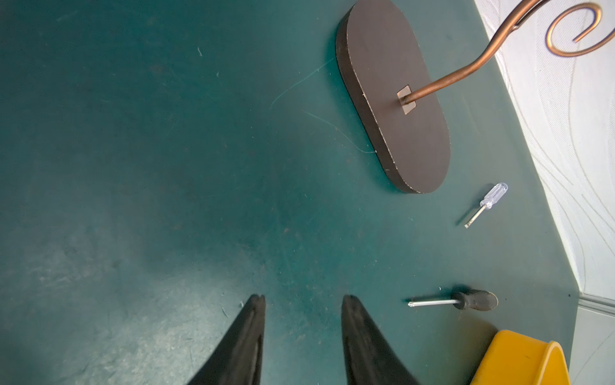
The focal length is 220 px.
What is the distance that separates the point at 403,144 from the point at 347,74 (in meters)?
0.09

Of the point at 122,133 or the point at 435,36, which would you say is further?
the point at 435,36

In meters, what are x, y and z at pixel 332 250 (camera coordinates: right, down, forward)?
(0.027, 0.057, 0.210)

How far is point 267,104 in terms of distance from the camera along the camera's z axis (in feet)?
0.61

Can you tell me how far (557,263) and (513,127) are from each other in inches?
13.22

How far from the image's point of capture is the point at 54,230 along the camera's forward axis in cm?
12.2

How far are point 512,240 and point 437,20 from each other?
383mm

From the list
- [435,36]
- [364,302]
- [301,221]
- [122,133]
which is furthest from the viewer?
[435,36]

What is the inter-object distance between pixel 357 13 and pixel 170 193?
0.764 ft

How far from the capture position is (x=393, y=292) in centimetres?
24.6

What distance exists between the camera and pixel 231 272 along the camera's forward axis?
165 millimetres

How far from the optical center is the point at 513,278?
39.2 centimetres

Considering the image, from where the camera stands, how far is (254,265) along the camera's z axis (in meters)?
0.17

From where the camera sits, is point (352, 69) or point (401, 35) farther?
point (401, 35)

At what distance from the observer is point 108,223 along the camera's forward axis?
0.436 ft

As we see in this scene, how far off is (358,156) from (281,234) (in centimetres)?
11.4

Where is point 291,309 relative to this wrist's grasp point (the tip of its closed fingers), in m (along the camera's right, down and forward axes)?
(-0.012, 0.048, 0.091)

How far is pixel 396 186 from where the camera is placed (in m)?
0.25

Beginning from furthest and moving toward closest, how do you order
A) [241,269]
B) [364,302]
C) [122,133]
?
[364,302], [241,269], [122,133]

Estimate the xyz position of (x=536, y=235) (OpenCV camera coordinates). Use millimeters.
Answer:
(490, 94, 454)

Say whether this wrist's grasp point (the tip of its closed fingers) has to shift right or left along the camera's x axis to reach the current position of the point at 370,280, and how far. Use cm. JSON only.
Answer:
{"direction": "right", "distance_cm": 7.1}

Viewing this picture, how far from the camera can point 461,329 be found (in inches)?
12.05

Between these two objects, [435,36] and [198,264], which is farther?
[435,36]

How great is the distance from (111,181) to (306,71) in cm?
17.4

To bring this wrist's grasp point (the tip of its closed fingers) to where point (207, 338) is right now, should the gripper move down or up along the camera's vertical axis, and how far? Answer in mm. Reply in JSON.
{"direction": "down", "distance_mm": 51}

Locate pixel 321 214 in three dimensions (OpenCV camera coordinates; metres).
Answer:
(0.017, 0.024, 0.206)

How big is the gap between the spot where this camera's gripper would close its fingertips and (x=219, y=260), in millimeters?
92
